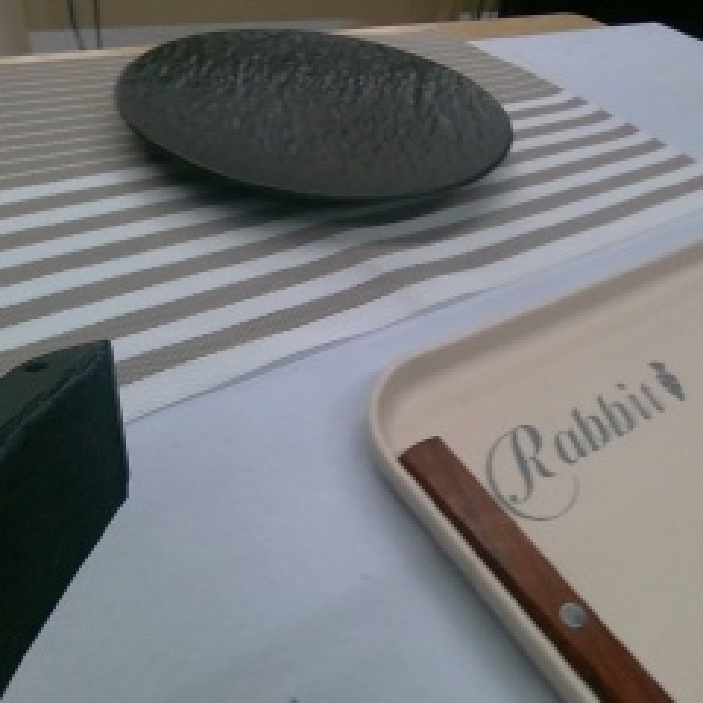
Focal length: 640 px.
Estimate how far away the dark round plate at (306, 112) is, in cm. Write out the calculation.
True size ≈ 20.1 cm
Edge pixels: (117, 87), (508, 143)
Size in pixels = √((508 - 117)² + (143 - 87)²) = 395 px
Distance from the camera = focal length · true size / size in pixels = 640 · 20.1 / 395 = 32.6 cm
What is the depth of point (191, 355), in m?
0.220
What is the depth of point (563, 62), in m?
0.522
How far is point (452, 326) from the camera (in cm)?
25.1
